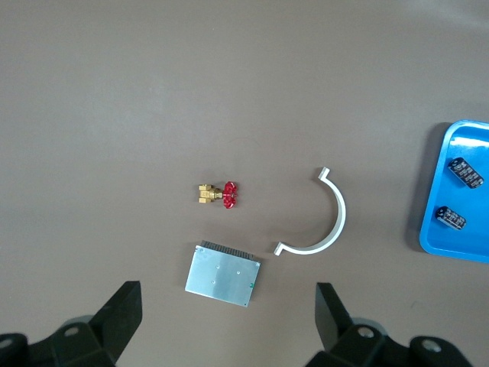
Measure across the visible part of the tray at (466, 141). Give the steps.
Real size ≈ 25.9 cm
Edge pixels: (454, 123), (454, 257)
Apparent size = 257 - 123 = 134 px
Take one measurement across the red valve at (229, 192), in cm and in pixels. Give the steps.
Real size ≈ 5.1 cm
Edge pixels: (229, 181), (229, 208)
Apparent size = 208 - 181 = 27 px
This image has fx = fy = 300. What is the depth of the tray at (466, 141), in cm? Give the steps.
Distance = focal length × real size / apparent size = 300 × 25.9 / 134 = 58.0 cm
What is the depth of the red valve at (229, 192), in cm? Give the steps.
Distance = focal length × real size / apparent size = 300 × 5.1 / 27 = 56.7 cm
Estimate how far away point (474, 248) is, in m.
0.60
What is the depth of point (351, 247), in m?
0.61
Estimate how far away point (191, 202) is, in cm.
60.2
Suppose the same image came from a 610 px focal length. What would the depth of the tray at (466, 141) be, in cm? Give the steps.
Distance = focal length × real size / apparent size = 610 × 25.9 / 134 = 117.9 cm
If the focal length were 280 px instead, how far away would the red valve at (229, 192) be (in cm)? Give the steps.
Distance = focal length × real size / apparent size = 280 × 5.1 / 27 = 52.9 cm
